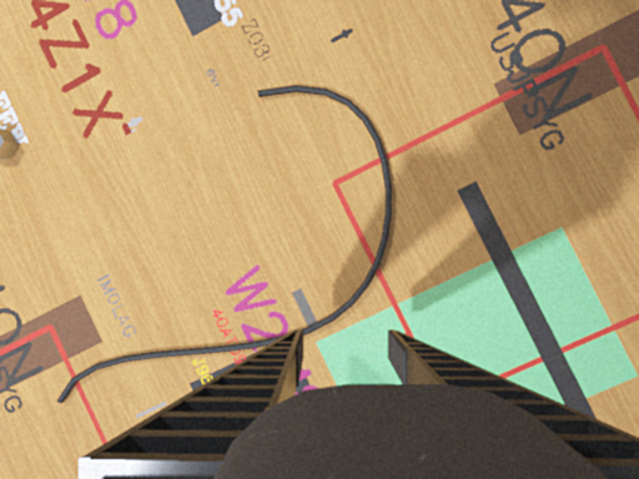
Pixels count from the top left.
Q: Report the point-to-point distance between the spot at (155, 51) and the spot at (41, 212).
(1) 23.0 cm (2) 11.5 cm
A: (2) 11.5 cm
Q: How far away from the viewer does the spot at (635, 166) sit?
(1) 7.7 cm (2) 16.3 cm (3) 3.6 cm (4) 1.7 cm
A: (2) 16.3 cm
Q: distance from the spot at (603, 282) to the spot at (26, 3)?
(1) 22.8 cm (2) 35.9 cm
A: (2) 35.9 cm
